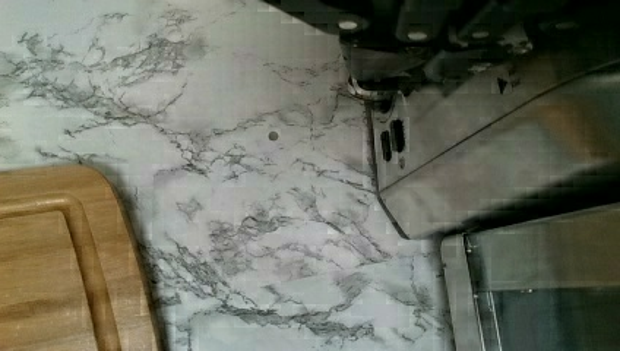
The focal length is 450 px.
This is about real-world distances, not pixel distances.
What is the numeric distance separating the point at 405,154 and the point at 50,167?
0.177 m

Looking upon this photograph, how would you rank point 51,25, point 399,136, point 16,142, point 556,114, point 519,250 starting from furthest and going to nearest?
point 51,25, point 16,142, point 399,136, point 519,250, point 556,114

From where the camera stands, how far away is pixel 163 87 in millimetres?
269

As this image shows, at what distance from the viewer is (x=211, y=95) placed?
0.274 m

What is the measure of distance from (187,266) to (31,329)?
0.075 metres

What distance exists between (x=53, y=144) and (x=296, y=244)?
0.476ft

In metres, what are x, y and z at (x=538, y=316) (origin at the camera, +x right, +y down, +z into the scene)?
(0.095, 0.063, 0.195)

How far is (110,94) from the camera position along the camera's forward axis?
0.262m

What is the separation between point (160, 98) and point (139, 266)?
0.327ft

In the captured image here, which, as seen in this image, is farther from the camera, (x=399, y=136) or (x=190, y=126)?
(x=190, y=126)

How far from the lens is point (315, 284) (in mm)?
256

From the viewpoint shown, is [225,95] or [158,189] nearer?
[158,189]

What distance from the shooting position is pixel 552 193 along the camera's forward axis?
151 millimetres

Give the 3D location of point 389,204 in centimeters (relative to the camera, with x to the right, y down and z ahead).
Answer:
(3.9, 1.8, 24.0)

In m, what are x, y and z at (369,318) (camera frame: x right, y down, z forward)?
(0.030, 0.084, 0.257)

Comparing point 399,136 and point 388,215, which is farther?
point 388,215

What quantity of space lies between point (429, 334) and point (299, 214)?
0.102 m

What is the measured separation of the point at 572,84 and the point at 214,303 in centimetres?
19.7

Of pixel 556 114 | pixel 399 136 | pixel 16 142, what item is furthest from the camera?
pixel 16 142

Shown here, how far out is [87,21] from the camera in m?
0.271

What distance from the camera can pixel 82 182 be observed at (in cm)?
22.8

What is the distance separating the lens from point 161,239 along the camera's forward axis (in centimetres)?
24.6

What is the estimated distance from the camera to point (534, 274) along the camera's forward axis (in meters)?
0.178
